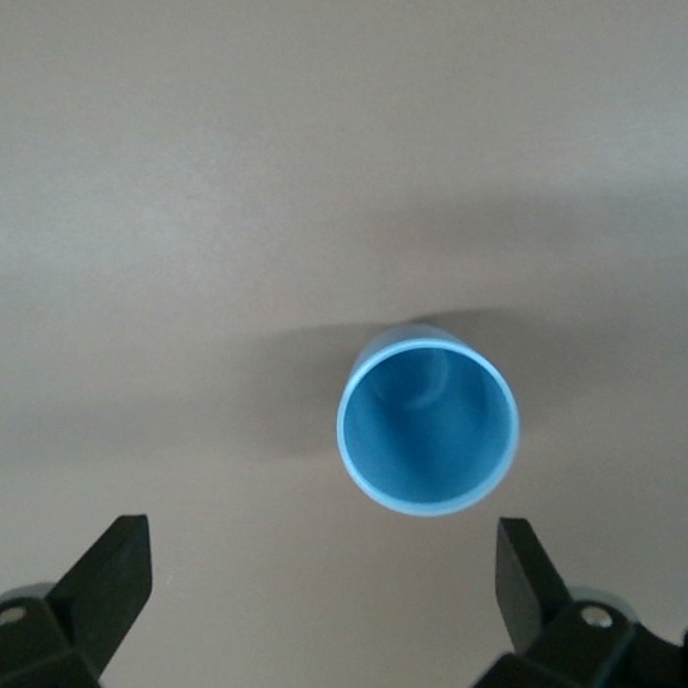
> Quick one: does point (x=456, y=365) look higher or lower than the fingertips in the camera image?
higher
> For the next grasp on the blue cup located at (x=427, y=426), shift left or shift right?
right
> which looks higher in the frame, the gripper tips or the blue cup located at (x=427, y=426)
the blue cup located at (x=427, y=426)
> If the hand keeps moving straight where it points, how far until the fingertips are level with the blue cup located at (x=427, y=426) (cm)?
16.8 centimeters
